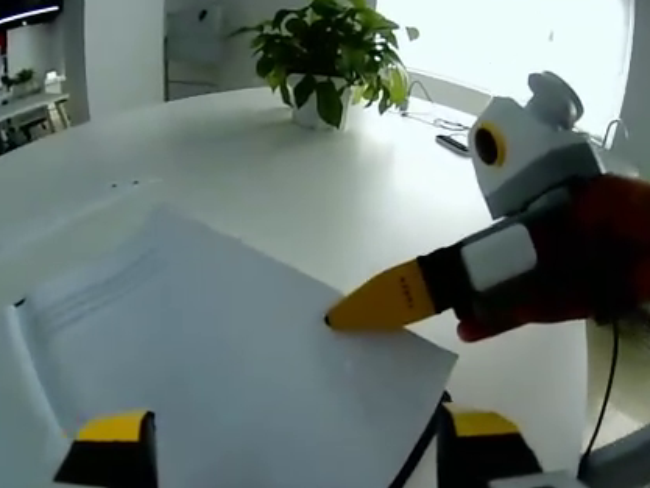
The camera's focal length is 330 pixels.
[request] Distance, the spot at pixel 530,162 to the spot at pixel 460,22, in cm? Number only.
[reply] 226.2
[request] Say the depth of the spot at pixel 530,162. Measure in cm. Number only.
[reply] 14.5
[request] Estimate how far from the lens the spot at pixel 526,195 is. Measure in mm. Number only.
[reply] 158
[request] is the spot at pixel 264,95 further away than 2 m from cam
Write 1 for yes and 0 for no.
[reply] 0
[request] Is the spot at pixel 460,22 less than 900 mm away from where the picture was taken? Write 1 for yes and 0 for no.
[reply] 0
